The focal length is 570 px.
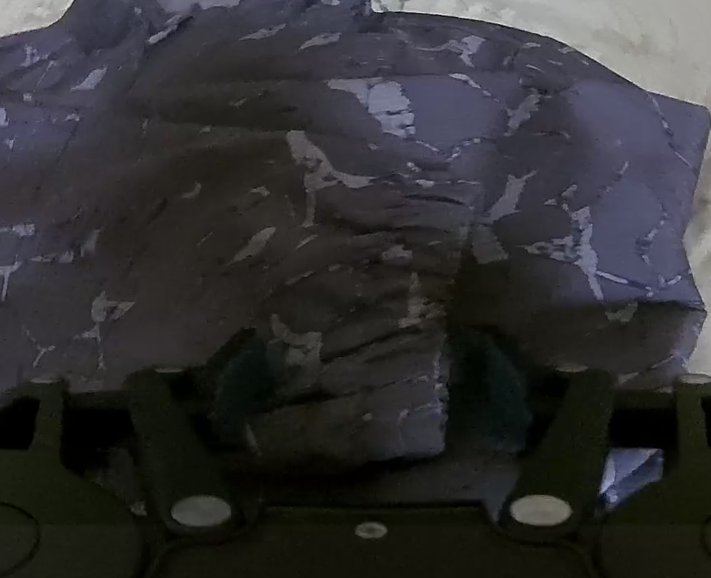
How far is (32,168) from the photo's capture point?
0.210 meters

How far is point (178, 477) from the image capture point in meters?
0.067

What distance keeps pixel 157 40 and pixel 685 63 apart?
0.257 metres

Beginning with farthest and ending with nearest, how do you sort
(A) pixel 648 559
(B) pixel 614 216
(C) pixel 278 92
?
(C) pixel 278 92 > (B) pixel 614 216 > (A) pixel 648 559

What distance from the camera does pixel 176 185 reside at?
171 mm

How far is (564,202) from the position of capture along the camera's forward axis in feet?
0.528

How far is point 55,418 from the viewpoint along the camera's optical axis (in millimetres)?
79

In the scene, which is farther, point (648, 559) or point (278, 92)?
point (278, 92)

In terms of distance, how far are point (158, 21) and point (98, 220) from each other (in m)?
0.152

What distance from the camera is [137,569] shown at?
50 mm

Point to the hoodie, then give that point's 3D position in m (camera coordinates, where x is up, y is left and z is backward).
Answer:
(253,167), at (0.036, 0.031, -0.168)

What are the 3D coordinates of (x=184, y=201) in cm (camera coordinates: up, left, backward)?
(2.6, 5.2, -16.9)

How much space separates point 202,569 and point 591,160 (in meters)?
0.162

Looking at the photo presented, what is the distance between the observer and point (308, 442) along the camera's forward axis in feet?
0.396

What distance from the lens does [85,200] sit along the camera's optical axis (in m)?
0.184

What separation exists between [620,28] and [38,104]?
0.284 meters

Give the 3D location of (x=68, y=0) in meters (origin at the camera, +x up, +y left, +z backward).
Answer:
(0.192, 0.202, -0.327)

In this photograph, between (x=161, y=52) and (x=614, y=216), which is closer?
(x=614, y=216)
